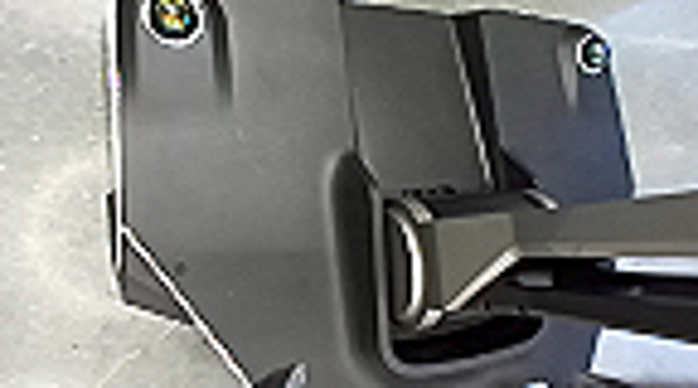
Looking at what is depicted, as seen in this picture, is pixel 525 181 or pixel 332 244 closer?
pixel 332 244

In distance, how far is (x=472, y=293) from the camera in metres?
0.350

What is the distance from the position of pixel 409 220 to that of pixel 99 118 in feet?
1.707

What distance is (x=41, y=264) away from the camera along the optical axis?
641mm

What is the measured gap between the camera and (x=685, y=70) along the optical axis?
1150 mm

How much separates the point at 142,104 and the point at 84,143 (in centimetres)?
32.8

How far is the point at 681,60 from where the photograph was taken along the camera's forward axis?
114.4 centimetres

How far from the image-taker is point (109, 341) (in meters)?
0.667

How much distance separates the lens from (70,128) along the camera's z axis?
65.3 centimetres

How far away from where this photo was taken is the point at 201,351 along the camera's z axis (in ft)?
2.323

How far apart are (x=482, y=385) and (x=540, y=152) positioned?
0.296 metres

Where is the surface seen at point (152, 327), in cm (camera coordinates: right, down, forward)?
(-30.0, 20.5, 68.7)

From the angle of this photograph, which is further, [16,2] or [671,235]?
[16,2]

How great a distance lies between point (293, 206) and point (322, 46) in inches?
6.96

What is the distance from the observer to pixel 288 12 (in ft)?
1.519

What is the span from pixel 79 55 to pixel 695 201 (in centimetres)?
75.0

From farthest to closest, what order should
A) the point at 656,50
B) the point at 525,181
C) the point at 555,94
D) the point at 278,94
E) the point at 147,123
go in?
the point at 656,50
the point at 555,94
the point at 525,181
the point at 278,94
the point at 147,123

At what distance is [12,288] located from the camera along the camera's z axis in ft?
2.066

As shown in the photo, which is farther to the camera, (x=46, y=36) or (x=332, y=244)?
(x=46, y=36)

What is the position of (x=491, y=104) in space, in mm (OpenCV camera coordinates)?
(182, -115, 554)

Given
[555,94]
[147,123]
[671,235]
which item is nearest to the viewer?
[671,235]

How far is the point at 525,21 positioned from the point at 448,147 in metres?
0.215

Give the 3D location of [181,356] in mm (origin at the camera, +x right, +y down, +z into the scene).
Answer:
(-261, 254, 699)
